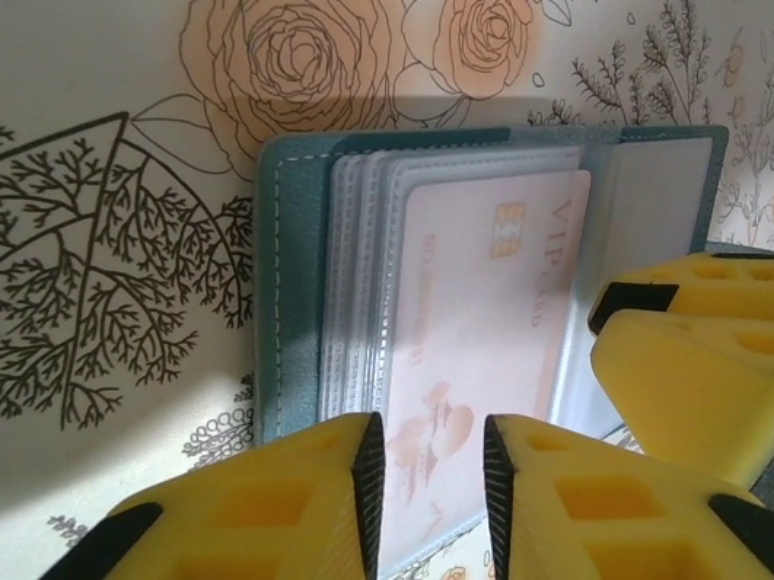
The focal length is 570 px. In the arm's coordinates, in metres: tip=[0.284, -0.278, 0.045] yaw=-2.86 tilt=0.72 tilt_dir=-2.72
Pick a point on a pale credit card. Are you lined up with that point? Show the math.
Pale credit card: pixel (483, 296)
Going straight down, the gripper lands at: (367, 386)
Gap right in the picture ~ 0.028 m
Gap up in the picture ~ 0.010 m
Picture right, in the arm's axes = (cos(yaw), sin(yaw)) = (cos(-2.86), sin(-2.86)) = (-0.961, -0.278)
Picture up, in the arm's axes = (-sin(yaw), cos(yaw)) = (0.278, -0.961)
Move = gap right * picture right + gap up * picture up = 0.028 * (-0.961, -0.278) + 0.010 * (0.278, -0.961) = (-0.024, -0.017) m
New position = tip + move = (0.284, -0.278) + (-0.024, -0.017) = (0.260, -0.295) m
Length of the move = sqrt((-0.024)**2 + (-0.017)**2) = 0.029 m
Lined up (within 0.02 m)? 0.029 >= 0.02, so no
